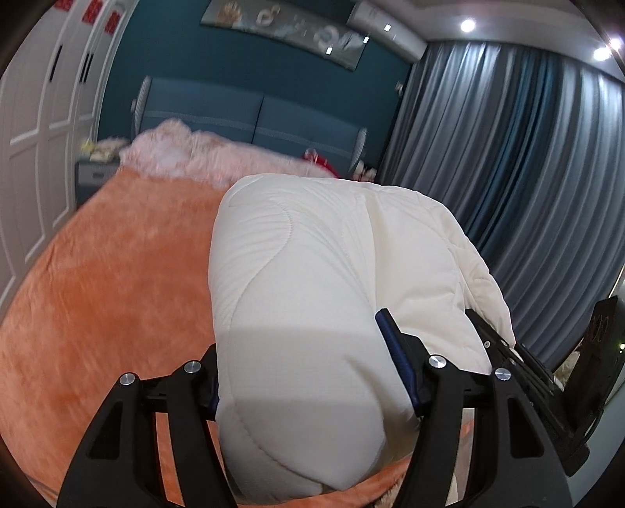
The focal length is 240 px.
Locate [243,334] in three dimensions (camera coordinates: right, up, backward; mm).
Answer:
(-22, -26, -74)

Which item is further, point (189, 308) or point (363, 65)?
point (363, 65)

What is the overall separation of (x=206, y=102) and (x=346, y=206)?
1.80 meters

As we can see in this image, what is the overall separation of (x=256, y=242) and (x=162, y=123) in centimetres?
171.9

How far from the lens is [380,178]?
7.671 ft

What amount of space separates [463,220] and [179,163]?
1.90 m

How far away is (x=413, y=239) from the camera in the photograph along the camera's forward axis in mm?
155

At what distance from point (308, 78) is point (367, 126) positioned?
2.478 feet

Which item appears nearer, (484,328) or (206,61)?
(484,328)

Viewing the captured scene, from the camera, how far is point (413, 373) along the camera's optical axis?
64 mm

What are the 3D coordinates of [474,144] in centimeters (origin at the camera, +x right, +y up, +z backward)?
(124.8, 84.4, -137.8)

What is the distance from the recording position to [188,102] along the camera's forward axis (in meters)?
1.31

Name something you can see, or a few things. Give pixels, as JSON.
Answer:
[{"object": "orange bedspread", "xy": [98, 293]}, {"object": "cream quilted garment", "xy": [313, 274]}]

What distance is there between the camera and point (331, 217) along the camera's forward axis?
0.450 ft

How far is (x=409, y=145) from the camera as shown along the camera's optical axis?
194.1cm

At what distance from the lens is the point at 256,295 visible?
8.5 centimetres

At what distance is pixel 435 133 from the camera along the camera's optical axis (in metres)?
1.69

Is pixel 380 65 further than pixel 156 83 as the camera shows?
Yes
